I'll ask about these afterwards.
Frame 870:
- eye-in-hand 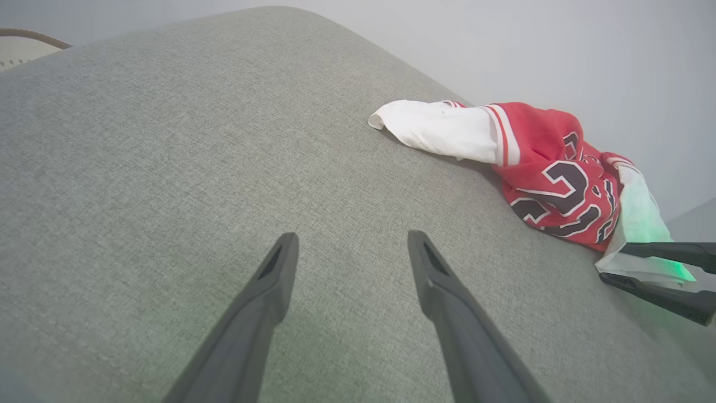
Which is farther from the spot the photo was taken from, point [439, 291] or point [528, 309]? Point [528, 309].
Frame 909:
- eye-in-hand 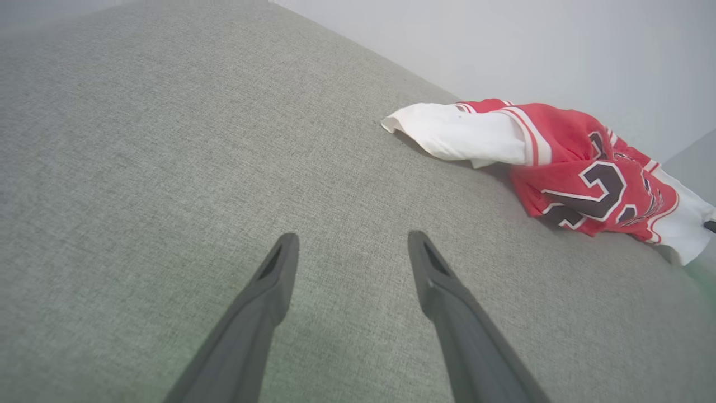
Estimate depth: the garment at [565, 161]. Around 0.220 meters.
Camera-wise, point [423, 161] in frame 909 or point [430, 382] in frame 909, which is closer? Point [430, 382] in frame 909.
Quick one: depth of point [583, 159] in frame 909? Around 0.212 meters.
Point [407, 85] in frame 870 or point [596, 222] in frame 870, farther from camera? Point [407, 85] in frame 870.
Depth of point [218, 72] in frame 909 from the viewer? Around 0.236 meters.
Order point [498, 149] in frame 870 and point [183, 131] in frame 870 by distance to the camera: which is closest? Point [183, 131] in frame 870.
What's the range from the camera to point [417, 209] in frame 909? Around 0.209 meters.
